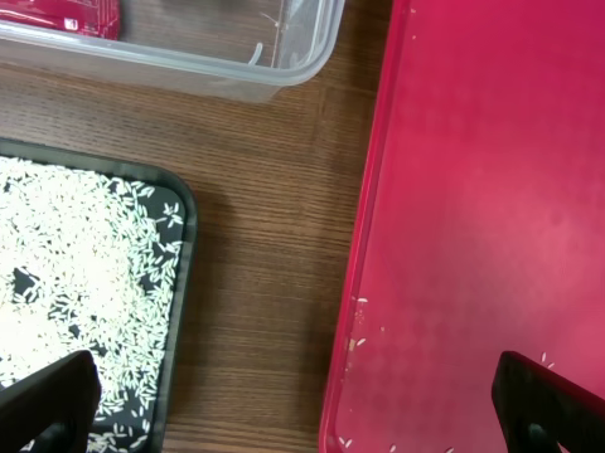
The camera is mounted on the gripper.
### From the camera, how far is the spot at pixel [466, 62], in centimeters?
roughly 26.5 centimeters

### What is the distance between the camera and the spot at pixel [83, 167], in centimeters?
roughly 22.6 centimeters

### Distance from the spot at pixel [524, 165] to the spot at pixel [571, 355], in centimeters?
roughly 14.7 centimeters

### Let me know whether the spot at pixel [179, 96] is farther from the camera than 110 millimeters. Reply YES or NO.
YES

